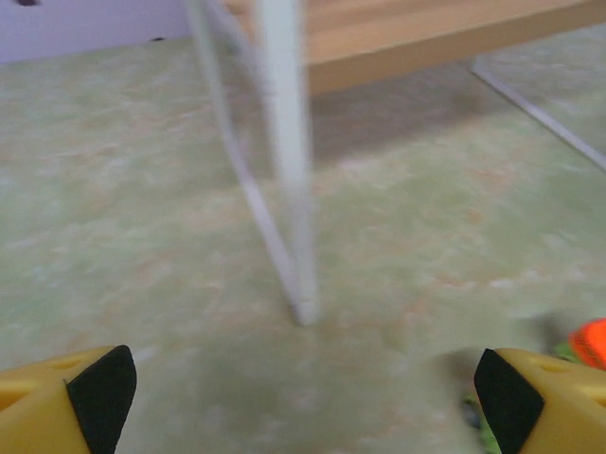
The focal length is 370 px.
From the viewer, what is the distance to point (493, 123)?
13.77 inches

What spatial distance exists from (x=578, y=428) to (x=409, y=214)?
0.227 metres

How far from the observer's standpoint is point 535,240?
26.3 cm

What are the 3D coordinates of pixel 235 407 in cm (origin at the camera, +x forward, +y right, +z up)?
(20.0, -3.7, -9.8)

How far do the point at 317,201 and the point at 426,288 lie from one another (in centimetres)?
10.5

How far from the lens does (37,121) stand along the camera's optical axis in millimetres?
377

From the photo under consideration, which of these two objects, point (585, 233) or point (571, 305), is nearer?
point (571, 305)

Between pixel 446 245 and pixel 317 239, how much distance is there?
91 mm

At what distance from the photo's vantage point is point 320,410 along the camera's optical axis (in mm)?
198

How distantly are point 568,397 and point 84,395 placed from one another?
0.091m

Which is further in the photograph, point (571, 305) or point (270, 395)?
point (571, 305)

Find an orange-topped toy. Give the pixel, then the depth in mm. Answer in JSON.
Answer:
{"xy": [592, 343], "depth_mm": 181}

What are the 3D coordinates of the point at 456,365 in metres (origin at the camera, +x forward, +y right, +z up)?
(0.210, 0.087, -0.079)

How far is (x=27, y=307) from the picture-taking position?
0.794 ft

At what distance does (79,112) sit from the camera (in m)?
0.386

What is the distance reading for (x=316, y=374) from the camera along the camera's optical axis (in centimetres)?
21.0

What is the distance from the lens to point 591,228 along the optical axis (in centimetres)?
26.8

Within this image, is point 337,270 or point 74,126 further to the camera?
point 74,126
